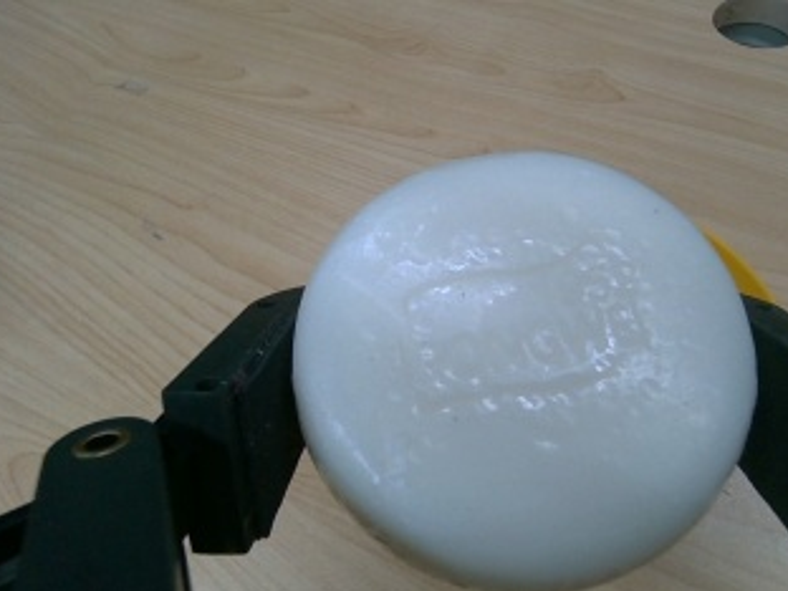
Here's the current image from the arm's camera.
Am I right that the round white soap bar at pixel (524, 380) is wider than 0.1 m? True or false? False
